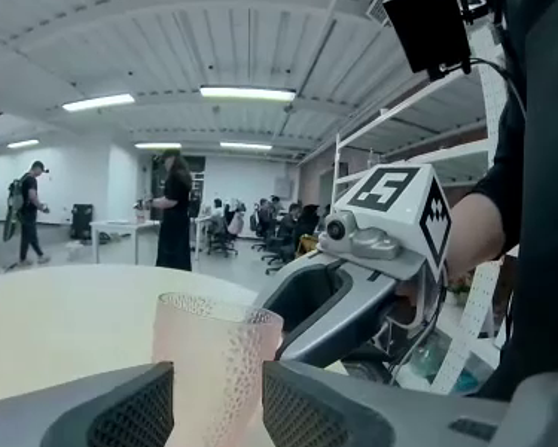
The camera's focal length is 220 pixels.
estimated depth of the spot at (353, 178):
2.35 m
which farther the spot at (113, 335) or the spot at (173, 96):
the spot at (173, 96)
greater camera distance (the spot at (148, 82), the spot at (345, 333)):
the spot at (148, 82)
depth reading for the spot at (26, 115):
2.38 m
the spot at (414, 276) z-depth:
0.15 m
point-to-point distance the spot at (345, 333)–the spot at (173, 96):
4.33 m
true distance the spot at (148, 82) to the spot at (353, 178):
3.29 m
